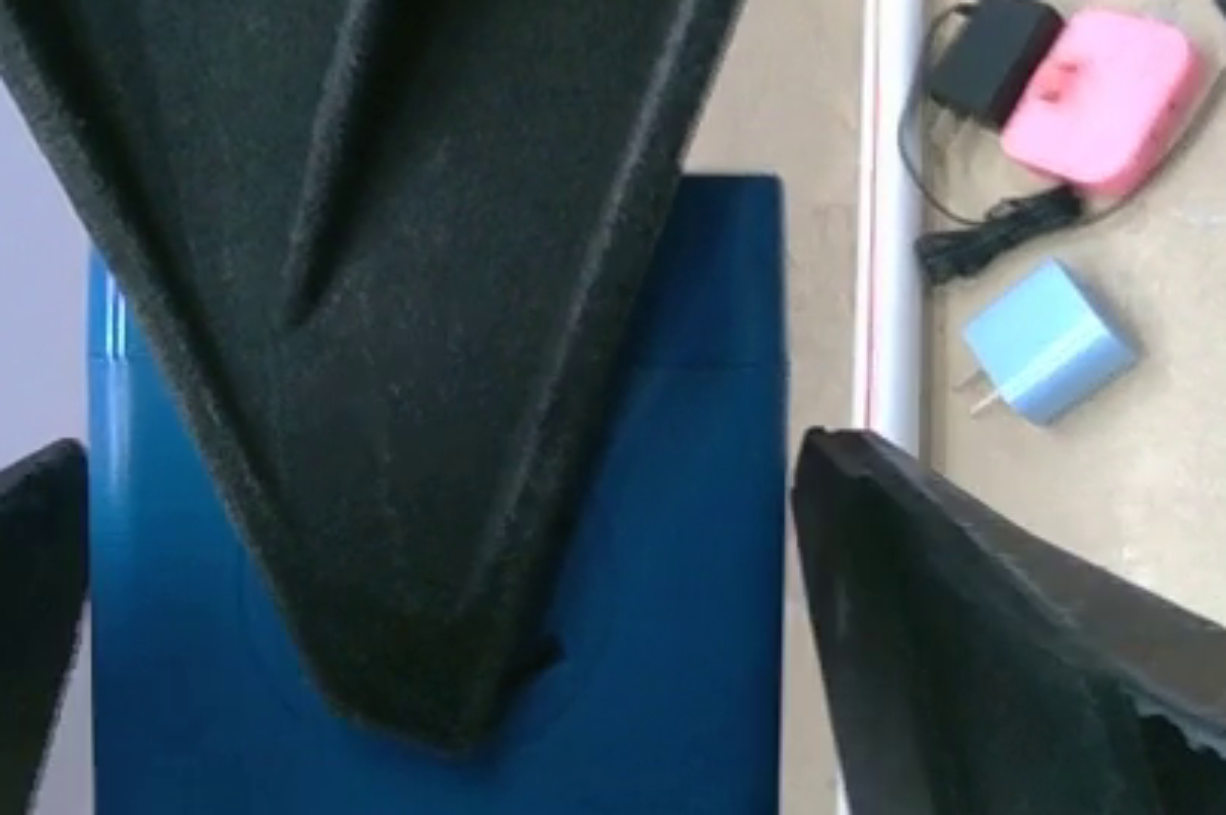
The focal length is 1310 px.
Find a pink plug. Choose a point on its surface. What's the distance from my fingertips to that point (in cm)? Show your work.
Where the fingertips would meet: pixel (466, 457), depth: about 14.8 cm
Pink plug: pixel (1111, 86), depth: about 47.8 cm
Forward = object depth - fingertip depth = 47.8 - 14.8 = 33.0 cm
Right of the fingertips: about 21.9 cm
Down from the fingertips: about -8.1 cm
Straight-line distance = sqrt(forward^2 + right^2 + down^2) = sqrt(33.0^2 + 21.9^2 + (-8.1)^2) = 40.4 cm
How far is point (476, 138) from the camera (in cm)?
9.3
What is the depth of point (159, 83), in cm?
9.5
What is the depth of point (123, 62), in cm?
9.5
